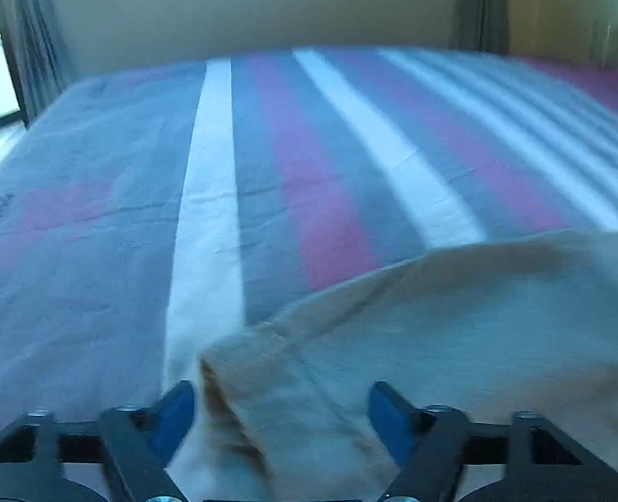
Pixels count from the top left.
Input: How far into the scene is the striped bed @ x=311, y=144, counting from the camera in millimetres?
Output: 321
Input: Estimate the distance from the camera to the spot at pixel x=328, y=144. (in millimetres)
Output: 321
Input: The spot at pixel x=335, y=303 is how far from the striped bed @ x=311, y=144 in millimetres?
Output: 180
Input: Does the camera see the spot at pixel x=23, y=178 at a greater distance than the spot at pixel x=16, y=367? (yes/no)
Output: yes
